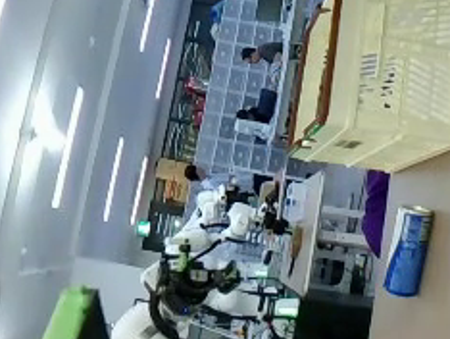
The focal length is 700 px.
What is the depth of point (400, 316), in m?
1.004
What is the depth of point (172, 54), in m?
5.439
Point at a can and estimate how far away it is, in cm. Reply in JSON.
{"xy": [410, 253], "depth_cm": 94.1}
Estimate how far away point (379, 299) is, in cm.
115.4
